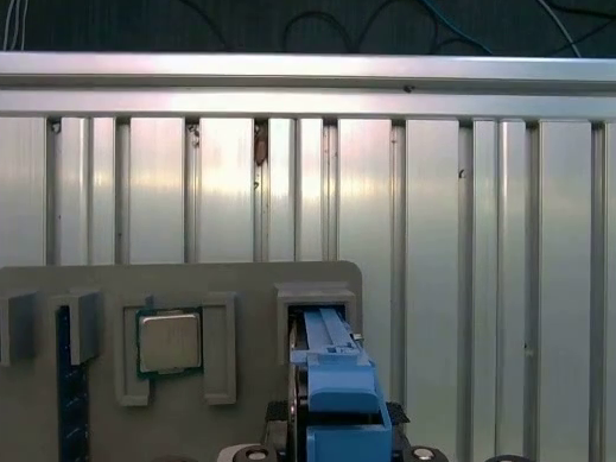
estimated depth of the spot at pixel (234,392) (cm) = 25.3
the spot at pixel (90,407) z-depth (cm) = 25.8
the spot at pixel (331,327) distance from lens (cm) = 18.3
